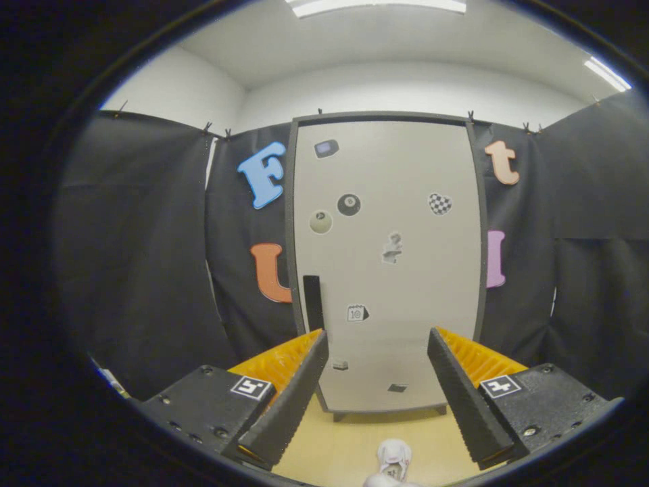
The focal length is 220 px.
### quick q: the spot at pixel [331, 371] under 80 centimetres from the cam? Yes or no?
Yes.

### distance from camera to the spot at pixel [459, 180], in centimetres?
34.8 centimetres.

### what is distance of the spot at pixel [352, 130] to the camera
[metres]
0.388 metres.

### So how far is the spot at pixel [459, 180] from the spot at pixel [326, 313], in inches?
15.5 inches.

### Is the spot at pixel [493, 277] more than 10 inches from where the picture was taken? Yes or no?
Yes.

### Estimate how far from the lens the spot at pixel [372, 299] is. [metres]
0.391 metres.

